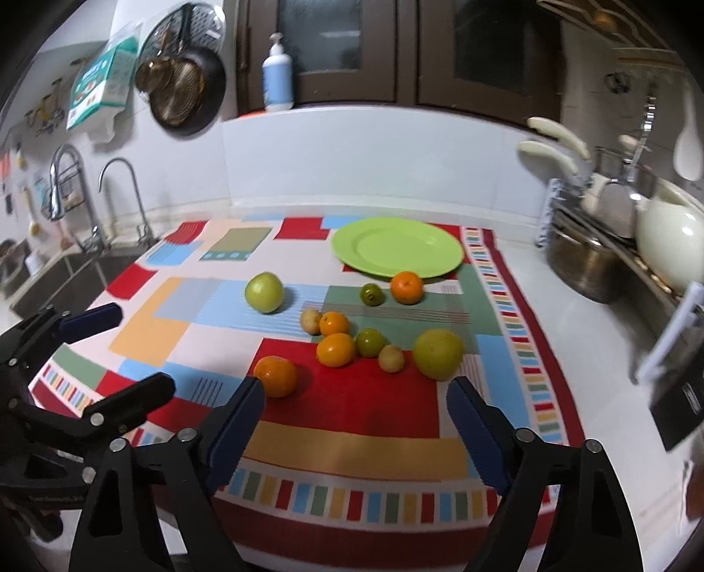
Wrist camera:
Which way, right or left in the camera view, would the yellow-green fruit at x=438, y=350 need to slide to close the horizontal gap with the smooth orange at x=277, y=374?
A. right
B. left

B

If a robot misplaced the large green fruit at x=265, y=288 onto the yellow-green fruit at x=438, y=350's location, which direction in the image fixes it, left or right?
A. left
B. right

A

